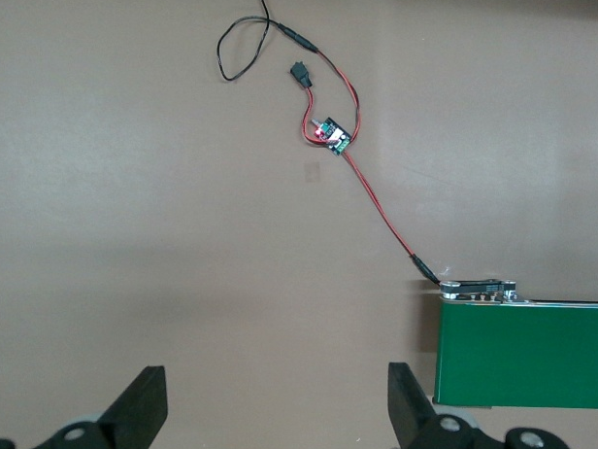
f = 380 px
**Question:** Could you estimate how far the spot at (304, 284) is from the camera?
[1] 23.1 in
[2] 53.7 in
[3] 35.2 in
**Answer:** 1

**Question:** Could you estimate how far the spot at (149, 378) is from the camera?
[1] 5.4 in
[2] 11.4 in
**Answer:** 1

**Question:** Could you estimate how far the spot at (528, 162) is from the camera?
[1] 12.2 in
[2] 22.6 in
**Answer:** 2

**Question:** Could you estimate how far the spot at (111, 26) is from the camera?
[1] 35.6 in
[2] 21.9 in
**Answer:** 2

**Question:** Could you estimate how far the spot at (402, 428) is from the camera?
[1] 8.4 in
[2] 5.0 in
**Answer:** 2

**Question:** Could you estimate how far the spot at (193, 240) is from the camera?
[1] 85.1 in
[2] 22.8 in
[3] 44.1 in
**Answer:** 2

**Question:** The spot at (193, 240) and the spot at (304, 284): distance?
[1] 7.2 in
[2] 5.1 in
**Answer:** 1

